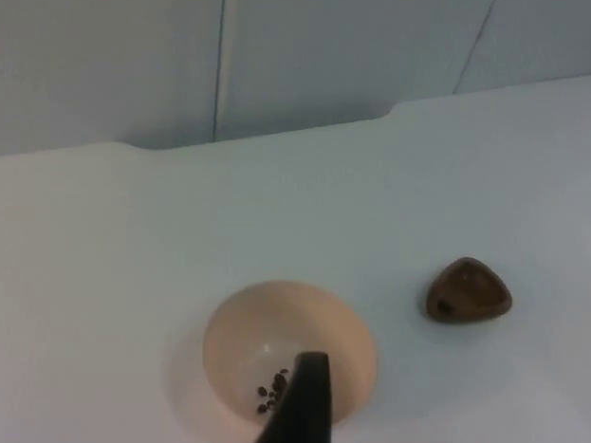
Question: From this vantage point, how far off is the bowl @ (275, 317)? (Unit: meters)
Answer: Approx. 0.535m

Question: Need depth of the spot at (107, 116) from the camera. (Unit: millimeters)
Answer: Approx. 699mm

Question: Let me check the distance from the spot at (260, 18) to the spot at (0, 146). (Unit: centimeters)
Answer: Approx. 33.2cm

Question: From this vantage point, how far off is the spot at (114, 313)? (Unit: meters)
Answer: Approx. 0.554m

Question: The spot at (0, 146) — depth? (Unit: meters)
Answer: Approx. 0.670m

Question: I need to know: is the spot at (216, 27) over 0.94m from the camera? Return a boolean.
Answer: False

